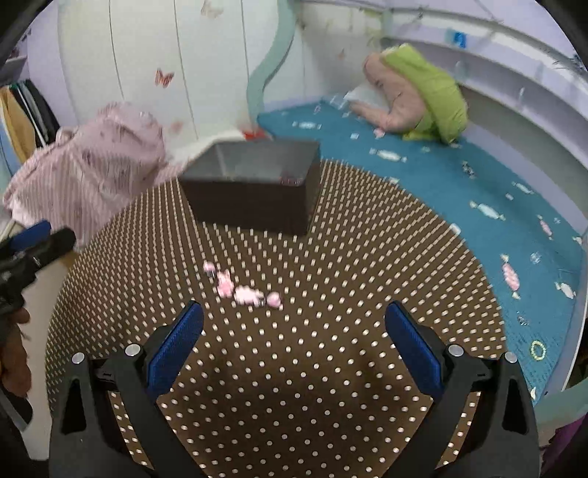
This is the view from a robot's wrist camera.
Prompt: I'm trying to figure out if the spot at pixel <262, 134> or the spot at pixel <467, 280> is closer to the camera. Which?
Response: the spot at pixel <467, 280>

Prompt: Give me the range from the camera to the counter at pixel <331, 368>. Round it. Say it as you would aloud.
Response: six inches

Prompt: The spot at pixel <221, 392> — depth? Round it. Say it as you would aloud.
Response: five inches

